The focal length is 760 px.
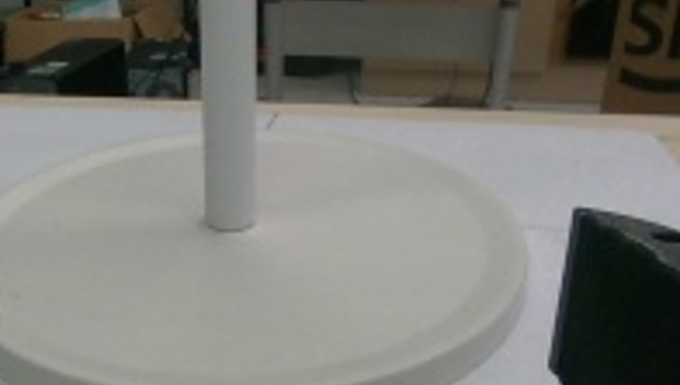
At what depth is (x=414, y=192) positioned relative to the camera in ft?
1.039

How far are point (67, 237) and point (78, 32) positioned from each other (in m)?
2.387

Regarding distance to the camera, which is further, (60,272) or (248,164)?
(248,164)

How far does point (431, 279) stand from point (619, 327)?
16.0 centimetres

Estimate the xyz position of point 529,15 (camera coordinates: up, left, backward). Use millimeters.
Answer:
(512, -533, -2362)

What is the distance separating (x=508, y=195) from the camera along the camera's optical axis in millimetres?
348

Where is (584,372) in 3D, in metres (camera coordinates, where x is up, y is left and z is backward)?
(-0.023, -0.030, -0.101)

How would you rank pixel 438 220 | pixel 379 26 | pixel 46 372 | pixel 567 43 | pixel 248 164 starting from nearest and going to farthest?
pixel 46 372 < pixel 248 164 < pixel 438 220 < pixel 379 26 < pixel 567 43

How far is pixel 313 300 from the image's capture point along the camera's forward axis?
0.789ft

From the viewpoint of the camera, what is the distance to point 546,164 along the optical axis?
0.384 metres

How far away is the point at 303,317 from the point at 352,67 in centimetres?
244.5

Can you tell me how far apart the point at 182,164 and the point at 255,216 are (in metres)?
0.074

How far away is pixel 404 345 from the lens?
0.719ft

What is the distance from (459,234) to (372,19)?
172.4 cm

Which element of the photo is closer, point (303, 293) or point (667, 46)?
point (303, 293)

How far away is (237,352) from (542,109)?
2.283 meters

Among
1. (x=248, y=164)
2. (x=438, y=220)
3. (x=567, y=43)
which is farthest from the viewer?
(x=567, y=43)

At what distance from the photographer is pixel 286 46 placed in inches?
79.86

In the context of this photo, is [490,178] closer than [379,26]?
Yes

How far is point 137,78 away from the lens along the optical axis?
5.865ft

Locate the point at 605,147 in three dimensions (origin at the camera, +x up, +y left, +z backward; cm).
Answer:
(2.2, -13.0, -41.1)

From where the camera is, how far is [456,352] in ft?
0.723

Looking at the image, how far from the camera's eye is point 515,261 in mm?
267
